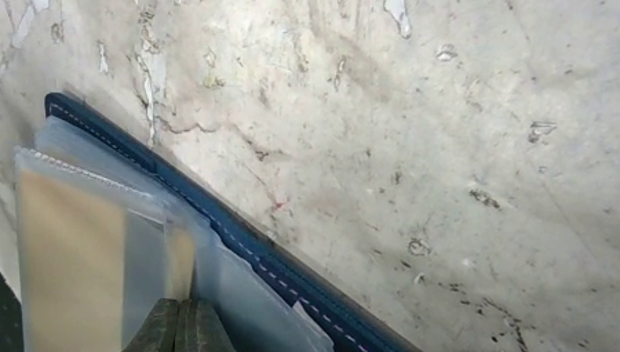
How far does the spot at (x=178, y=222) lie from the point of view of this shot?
138 mm
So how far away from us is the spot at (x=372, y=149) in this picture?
104 mm
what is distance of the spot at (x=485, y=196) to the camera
92 mm
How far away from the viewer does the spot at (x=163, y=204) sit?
141 mm
